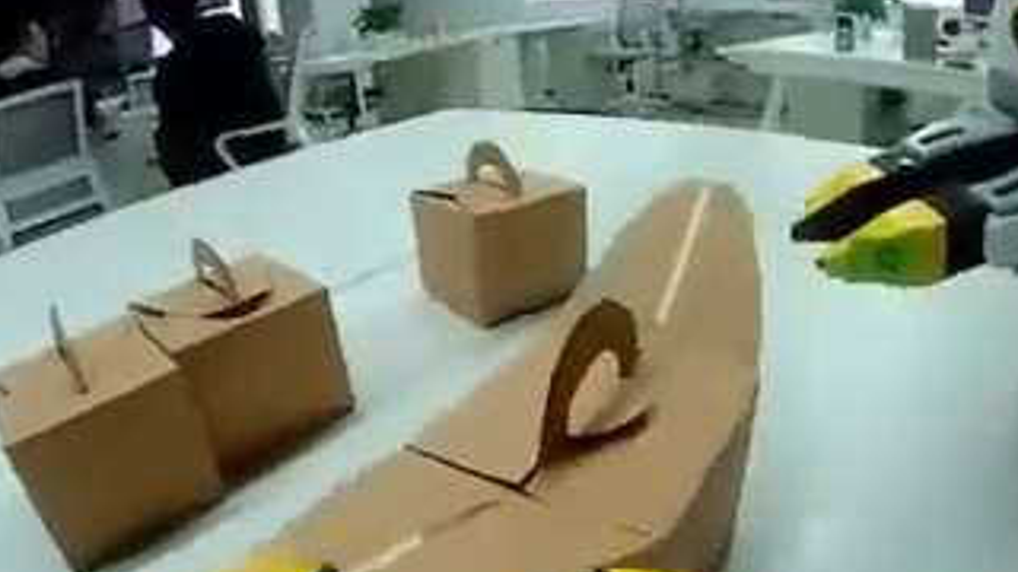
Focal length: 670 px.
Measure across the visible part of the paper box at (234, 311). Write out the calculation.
Real size ≈ 12.6 cm
Opposite edges: (195, 242), (303, 433)
Size in the image = √((303 - 195)² + (433 - 242)²) = 219 px
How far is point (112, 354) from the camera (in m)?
0.314
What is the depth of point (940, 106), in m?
2.750
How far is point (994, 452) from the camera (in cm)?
25.4
